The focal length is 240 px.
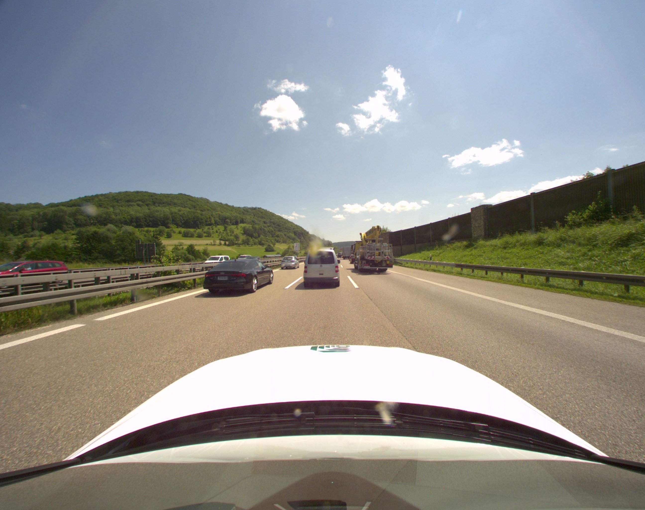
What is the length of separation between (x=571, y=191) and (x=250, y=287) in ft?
66.9

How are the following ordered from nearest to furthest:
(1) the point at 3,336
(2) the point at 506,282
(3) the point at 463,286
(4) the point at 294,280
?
(1) the point at 3,336 → (3) the point at 463,286 → (2) the point at 506,282 → (4) the point at 294,280

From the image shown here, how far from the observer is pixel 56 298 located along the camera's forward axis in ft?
20.3

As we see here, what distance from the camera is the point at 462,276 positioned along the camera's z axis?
1537cm

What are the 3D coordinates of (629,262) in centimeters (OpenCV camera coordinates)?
(1261, 37, 1006)

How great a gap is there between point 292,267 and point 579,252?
71.4 ft

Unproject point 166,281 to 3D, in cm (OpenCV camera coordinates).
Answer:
(-690, 116, 1035)

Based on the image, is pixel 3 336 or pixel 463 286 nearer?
pixel 3 336

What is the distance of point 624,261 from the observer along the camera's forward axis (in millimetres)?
10208

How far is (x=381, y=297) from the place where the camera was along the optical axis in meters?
8.45

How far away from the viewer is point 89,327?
5336 mm

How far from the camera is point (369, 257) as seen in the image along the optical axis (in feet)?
60.2

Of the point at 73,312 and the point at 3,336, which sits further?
the point at 73,312

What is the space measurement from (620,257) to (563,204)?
7.26 metres

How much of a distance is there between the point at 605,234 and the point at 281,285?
16097 mm

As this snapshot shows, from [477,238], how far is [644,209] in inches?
506

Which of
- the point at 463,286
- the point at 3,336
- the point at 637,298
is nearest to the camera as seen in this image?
the point at 3,336

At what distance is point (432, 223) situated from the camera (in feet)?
115

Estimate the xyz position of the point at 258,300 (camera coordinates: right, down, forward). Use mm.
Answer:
(-2359, 1592, 8334)

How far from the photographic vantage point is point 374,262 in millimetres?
19856

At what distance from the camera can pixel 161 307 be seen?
24.6 feet

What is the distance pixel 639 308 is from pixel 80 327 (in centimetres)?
1352

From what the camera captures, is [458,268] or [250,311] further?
[458,268]
